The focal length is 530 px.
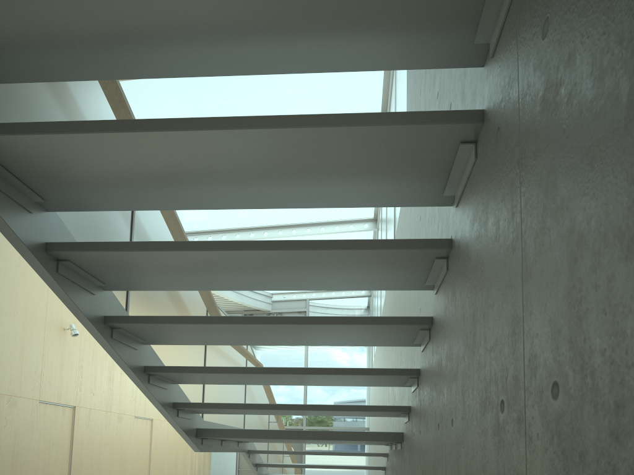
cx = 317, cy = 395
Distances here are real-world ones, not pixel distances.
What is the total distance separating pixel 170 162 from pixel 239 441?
12.5 ft

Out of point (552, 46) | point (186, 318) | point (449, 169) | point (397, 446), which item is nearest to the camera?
point (552, 46)

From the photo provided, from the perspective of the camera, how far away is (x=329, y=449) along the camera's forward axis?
51.0ft

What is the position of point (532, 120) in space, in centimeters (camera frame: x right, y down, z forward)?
(41, -52, 100)

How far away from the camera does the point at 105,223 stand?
2.50m

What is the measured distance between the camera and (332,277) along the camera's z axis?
2201 millimetres

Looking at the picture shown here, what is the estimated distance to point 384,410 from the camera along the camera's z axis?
3274mm

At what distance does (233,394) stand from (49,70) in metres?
3.73

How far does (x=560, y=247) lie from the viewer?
85 centimetres

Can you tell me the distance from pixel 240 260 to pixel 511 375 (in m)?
1.25

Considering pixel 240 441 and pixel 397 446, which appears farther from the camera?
pixel 240 441

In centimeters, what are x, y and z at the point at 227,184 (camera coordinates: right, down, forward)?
(-30, -71, 176)

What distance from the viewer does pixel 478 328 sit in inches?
56.3

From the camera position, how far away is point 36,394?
23.5 feet

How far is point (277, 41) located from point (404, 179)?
1.84ft

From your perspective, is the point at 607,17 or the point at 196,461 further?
the point at 196,461

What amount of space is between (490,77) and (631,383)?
108cm

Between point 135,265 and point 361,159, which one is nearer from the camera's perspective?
point 361,159

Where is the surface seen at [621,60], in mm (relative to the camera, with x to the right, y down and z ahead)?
(383, -421, 662)

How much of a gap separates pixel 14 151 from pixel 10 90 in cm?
40

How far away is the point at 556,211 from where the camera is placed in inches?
34.4

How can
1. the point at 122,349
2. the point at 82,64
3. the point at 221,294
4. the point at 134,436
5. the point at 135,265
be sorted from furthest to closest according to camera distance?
the point at 221,294
the point at 134,436
the point at 122,349
the point at 135,265
the point at 82,64

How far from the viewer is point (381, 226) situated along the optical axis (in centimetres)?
943
